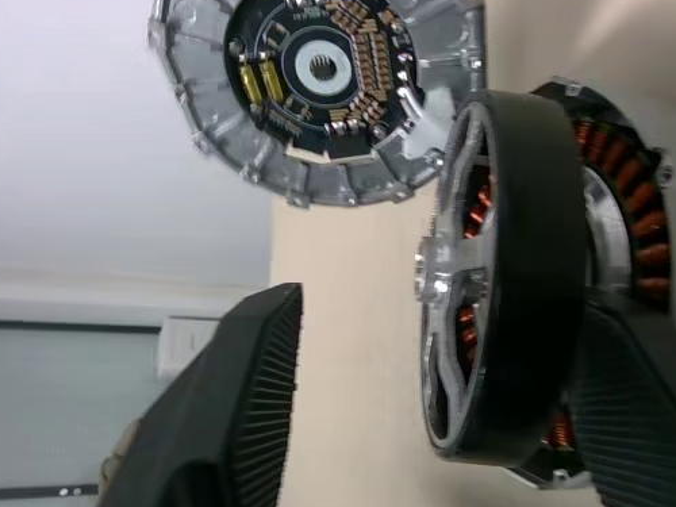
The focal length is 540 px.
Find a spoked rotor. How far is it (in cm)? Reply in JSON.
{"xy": [499, 280], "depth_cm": 7.8}
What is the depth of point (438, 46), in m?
0.140
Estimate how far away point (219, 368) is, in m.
0.071
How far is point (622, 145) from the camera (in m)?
0.107
